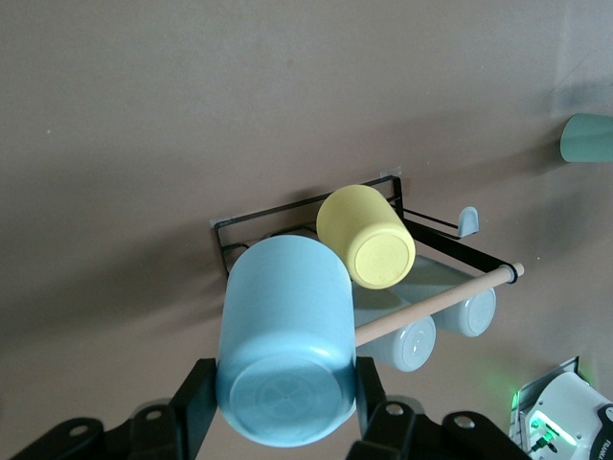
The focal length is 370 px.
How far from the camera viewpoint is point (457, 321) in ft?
1.146

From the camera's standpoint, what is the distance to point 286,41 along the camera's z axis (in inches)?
14.57

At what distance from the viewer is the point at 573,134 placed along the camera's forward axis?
1.871 ft

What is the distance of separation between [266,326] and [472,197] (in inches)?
18.82

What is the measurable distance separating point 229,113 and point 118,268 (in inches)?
7.41

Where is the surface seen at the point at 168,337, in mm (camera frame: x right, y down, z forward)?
(-155, 113, 404)

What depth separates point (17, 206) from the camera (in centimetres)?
31.5

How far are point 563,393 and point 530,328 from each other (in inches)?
7.26

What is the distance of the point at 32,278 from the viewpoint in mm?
335

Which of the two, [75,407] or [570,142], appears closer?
[75,407]

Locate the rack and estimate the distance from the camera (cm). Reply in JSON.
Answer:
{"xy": [287, 217], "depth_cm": 42.3}

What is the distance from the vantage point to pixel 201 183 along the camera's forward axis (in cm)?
37.4

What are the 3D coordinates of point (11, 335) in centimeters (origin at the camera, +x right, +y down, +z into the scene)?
(-27.6, 9.4, 34.1)

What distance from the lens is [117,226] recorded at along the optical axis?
1.156 ft

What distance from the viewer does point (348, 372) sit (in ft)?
0.463

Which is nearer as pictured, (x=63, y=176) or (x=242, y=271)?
(x=242, y=271)

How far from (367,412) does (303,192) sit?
1.055ft

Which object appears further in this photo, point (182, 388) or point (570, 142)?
point (570, 142)
